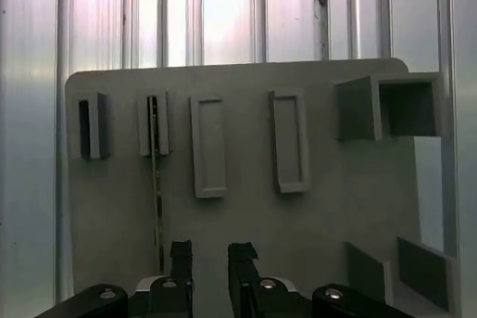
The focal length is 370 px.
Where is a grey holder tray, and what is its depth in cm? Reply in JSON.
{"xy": [289, 159], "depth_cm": 20.7}
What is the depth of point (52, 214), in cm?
21.8
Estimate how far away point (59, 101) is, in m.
0.222
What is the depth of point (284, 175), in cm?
20.6
